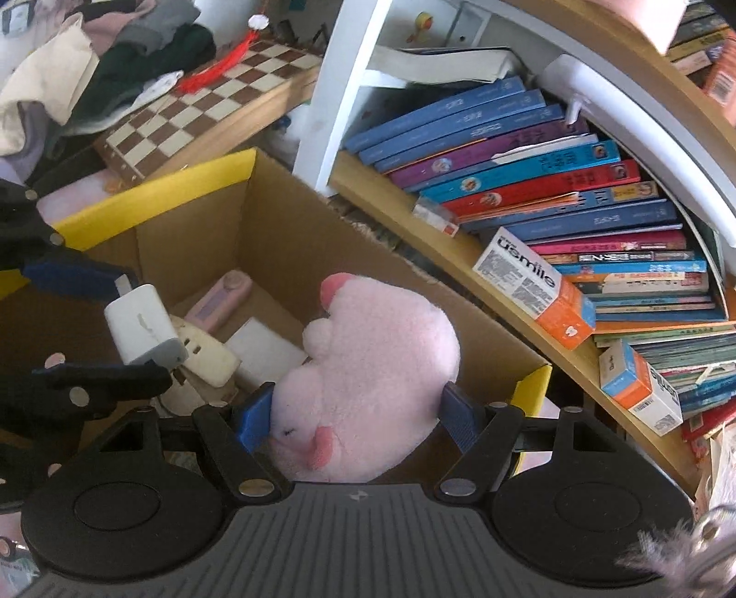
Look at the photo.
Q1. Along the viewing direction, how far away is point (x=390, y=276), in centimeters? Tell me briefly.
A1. Approximately 19.7 cm.

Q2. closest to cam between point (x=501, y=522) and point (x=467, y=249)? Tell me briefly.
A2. Looks like point (x=501, y=522).

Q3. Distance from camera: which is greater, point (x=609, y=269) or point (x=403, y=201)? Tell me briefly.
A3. I'd go with point (x=403, y=201).

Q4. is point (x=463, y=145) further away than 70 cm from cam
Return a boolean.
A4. False

